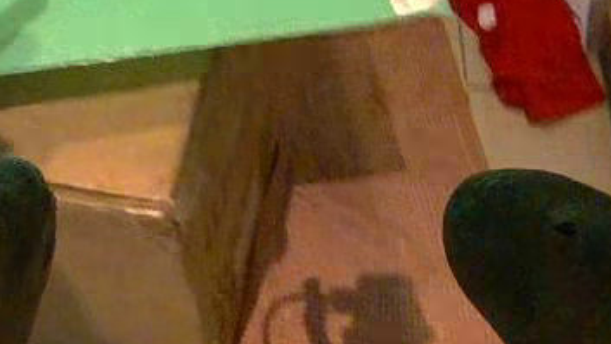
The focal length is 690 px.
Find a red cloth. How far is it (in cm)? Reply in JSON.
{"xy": [544, 76], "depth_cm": 84.7}
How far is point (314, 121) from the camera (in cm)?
87.5
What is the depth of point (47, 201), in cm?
10.1
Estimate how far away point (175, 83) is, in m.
0.350
